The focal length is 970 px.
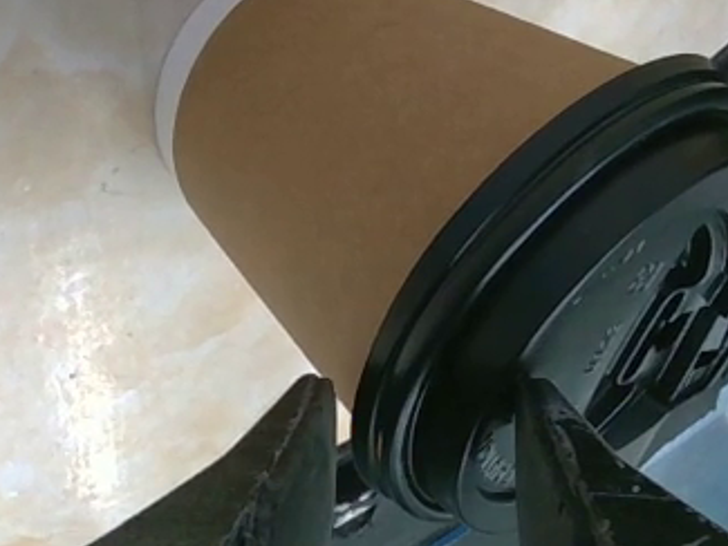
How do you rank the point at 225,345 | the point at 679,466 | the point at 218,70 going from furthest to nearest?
1. the point at 679,466
2. the point at 225,345
3. the point at 218,70

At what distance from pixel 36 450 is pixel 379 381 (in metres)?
0.13

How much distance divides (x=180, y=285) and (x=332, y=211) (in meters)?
0.09

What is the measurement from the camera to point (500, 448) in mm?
145

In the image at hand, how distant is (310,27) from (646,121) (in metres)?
0.07

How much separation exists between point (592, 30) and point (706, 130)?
0.15m

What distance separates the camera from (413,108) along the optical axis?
149 millimetres

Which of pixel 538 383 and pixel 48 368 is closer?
pixel 538 383

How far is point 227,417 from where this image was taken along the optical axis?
0.27 m

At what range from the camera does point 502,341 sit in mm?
133

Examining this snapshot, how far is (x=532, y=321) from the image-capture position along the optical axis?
13.2 cm

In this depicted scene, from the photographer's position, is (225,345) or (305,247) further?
(225,345)

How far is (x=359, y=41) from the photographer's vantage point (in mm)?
163

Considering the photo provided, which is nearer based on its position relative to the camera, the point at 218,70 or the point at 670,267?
the point at 670,267

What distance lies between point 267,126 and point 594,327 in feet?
0.21

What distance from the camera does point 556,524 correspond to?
95mm

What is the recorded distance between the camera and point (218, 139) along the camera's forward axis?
17.7 cm

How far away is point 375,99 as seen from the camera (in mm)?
154

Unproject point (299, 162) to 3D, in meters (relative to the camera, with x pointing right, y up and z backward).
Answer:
(-0.010, 0.018, -0.159)

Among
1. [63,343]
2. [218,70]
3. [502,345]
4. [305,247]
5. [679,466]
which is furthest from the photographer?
[679,466]

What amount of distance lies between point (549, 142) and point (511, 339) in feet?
0.09

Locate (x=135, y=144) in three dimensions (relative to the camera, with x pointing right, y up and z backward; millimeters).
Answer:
(-46, 26, -200)

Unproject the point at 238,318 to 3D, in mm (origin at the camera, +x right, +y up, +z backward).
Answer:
(-32, -12, -253)
